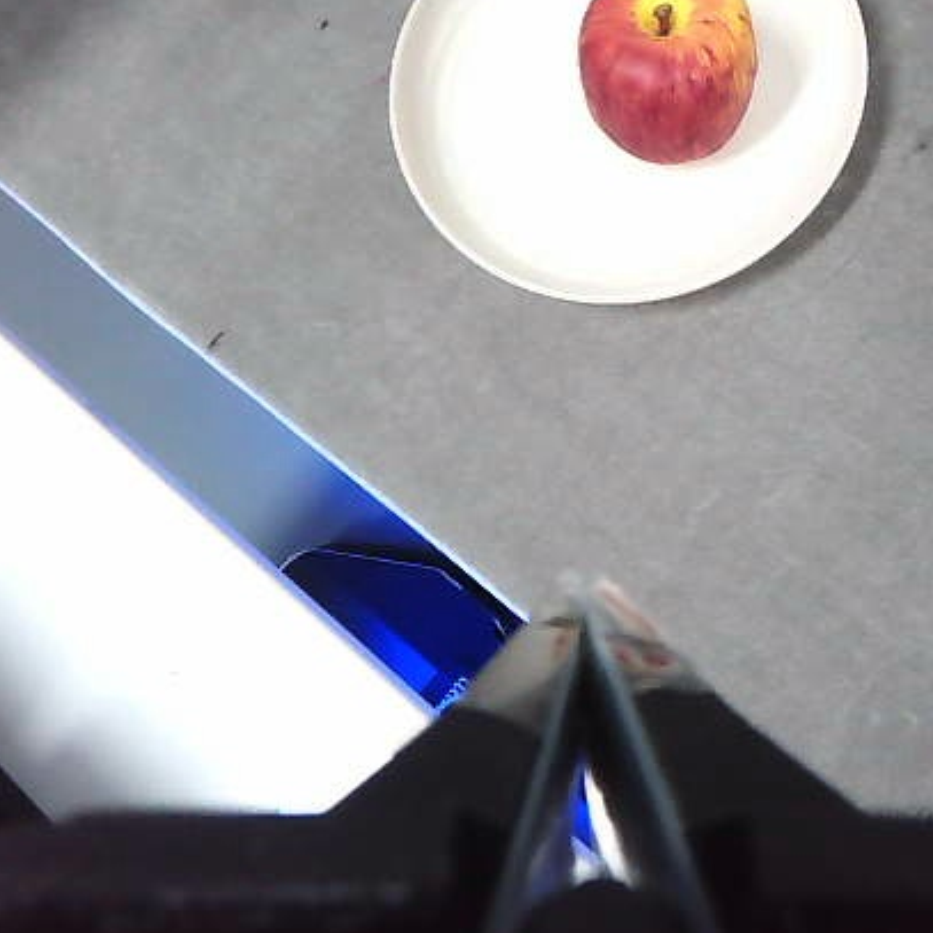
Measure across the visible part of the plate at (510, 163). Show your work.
Physical span ≈ 20.5 cm
Edge pixels: (390, 85), (865, 85)
Apparent span = 865 − 390 = 475 px
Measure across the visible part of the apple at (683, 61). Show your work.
Physical span ≈ 6.7 cm
Edge pixels: (581, 61), (755, 61)
Apparent span = 755 − 581 = 174 px
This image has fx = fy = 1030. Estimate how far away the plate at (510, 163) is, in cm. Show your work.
Distance = focal length × physical span ÷ apparent span = 1030 × 20.5 ÷ 475 = 44.5 cm
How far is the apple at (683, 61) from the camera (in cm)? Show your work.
Distance = focal length × physical span ÷ apparent span = 1030 × 6.7 ÷ 174 = 39.7 cm
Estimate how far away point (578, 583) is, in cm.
40.9
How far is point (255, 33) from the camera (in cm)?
49.1
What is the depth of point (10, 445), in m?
0.45
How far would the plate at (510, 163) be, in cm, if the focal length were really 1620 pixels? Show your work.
Distance = focal length × physical span ÷ apparent span = 1620 × 20.5 ÷ 475 = 69.9 cm
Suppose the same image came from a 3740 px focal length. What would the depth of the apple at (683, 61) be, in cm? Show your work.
Distance = focal length × physical span ÷ apparent span = 3740 × 6.7 ÷ 174 = 144.0 cm
